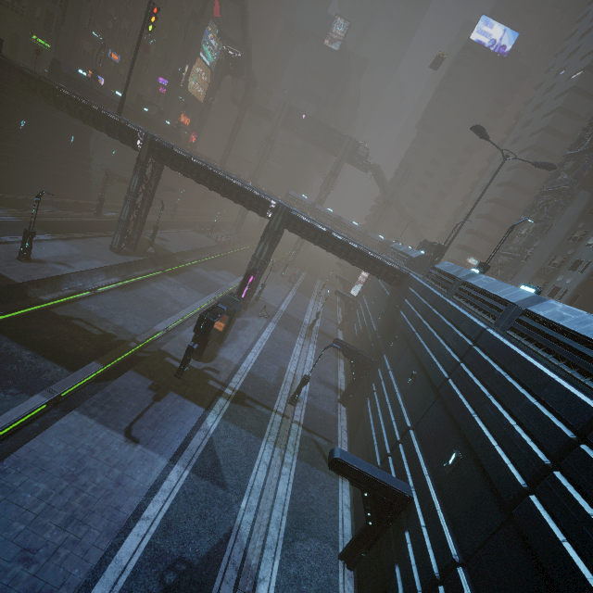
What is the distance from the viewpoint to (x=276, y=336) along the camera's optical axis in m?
30.6

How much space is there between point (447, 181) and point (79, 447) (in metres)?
90.1

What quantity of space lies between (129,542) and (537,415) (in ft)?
46.3

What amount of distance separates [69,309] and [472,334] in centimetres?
2551

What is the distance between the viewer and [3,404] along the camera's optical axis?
44.6ft

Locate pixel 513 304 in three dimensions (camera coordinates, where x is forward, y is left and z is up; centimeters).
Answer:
(1288, -944, -34)

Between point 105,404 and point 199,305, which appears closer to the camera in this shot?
point 105,404

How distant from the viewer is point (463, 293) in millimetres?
16984

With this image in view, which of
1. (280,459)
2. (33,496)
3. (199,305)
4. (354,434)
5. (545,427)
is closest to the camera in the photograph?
(545,427)

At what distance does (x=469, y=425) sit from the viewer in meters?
11.0

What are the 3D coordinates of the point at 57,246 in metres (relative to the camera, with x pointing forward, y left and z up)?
(26.19, 21.07, 4.46)

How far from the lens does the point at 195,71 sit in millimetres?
62750

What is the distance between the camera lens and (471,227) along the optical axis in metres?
54.0

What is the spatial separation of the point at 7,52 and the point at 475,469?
196 ft

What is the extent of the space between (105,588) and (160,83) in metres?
69.8

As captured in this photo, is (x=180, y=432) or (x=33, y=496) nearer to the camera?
(x=33, y=496)

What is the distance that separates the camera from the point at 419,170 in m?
78.2

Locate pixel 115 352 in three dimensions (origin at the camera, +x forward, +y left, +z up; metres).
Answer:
(18.66, 11.40, -3.53)

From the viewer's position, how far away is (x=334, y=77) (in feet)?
245

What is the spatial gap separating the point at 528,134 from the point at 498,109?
29867mm

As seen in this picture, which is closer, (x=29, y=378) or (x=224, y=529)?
(x=224, y=529)

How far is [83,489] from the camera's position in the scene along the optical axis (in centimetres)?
1121

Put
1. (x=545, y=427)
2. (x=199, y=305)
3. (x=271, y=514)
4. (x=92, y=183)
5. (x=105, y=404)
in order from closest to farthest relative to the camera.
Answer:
(x=545, y=427), (x=271, y=514), (x=105, y=404), (x=199, y=305), (x=92, y=183)
